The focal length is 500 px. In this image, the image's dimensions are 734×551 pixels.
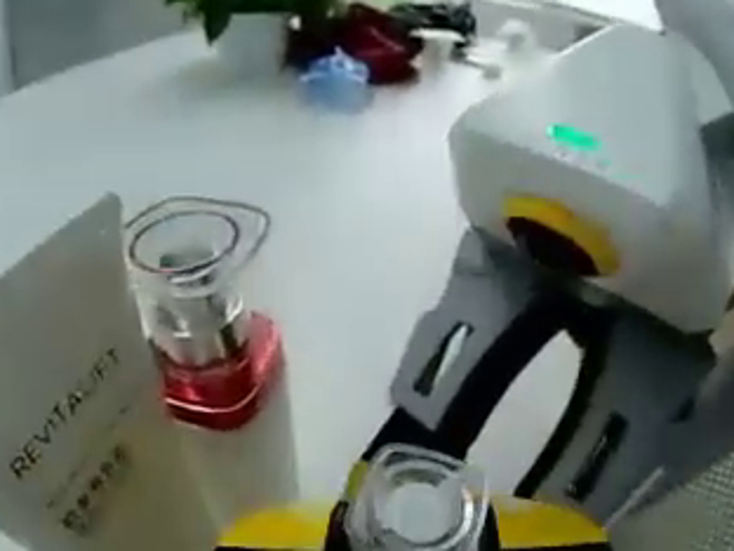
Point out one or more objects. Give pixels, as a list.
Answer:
- clear-capped bottle (408, 535)

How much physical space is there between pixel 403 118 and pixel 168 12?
7.173 ft

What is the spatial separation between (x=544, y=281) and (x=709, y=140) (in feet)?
0.246

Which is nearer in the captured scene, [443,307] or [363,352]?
[443,307]

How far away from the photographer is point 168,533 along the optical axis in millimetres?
104

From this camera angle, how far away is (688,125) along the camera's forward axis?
7.4cm

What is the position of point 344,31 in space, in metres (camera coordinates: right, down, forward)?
(-0.046, -0.444, 0.835)

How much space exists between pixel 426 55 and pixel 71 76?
81.5 centimetres

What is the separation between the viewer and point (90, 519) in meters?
0.080

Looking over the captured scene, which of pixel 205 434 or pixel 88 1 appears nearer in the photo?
pixel 205 434

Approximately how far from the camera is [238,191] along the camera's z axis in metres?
0.484

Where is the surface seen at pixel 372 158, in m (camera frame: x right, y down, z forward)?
(0.006, -0.135, 0.570)

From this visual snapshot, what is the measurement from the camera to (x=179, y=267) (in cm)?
11.1

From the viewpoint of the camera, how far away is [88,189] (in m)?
0.482

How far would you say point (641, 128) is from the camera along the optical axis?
0.251 feet

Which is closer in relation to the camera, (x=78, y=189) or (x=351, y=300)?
(x=351, y=300)

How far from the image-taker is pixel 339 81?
0.696m

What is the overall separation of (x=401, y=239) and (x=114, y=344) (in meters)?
0.355
